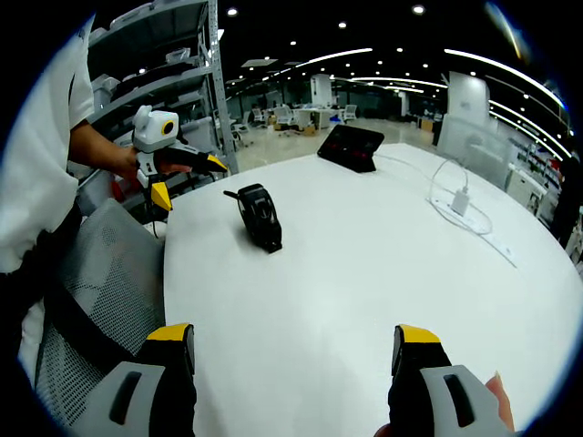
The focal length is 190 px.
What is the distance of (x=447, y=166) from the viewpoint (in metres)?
0.575

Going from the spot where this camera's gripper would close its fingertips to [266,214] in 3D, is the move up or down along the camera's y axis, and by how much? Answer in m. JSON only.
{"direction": "up", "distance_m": 0.087}

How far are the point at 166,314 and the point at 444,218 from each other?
1.747ft

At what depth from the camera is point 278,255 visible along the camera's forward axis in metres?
0.280

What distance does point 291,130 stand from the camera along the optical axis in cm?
405.9

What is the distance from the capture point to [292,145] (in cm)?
324.2

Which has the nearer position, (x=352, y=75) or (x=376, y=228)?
(x=376, y=228)

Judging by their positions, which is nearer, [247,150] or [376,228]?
[376,228]

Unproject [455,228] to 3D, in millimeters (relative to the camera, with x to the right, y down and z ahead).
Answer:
(332, -7, 297)

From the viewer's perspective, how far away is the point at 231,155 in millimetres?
958

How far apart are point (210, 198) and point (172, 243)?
0.176 m

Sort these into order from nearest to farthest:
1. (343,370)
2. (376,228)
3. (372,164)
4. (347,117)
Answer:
1. (343,370)
2. (376,228)
3. (372,164)
4. (347,117)

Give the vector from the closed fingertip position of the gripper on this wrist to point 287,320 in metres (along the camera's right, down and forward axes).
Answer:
(-0.012, 0.039, 0.076)

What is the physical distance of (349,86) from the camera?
446.1cm

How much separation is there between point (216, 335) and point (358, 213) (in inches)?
12.02

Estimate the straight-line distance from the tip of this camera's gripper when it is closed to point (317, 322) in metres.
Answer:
0.085

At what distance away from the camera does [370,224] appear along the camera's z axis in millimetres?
321

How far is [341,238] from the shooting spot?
299mm

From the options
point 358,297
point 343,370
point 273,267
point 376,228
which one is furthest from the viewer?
point 376,228

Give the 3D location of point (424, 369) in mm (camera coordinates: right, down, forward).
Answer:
(60, 64, 56)

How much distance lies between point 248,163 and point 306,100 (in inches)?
154.26

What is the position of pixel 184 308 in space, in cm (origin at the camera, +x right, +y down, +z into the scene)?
(-14.7, 10.2, 21.3)

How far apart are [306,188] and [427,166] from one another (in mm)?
495

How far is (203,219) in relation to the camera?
0.383 m

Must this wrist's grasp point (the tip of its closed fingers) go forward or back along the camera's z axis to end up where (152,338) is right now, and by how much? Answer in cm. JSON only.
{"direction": "back", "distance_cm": 5.1}

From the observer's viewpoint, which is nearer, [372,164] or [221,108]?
[372,164]

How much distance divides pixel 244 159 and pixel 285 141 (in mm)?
1059
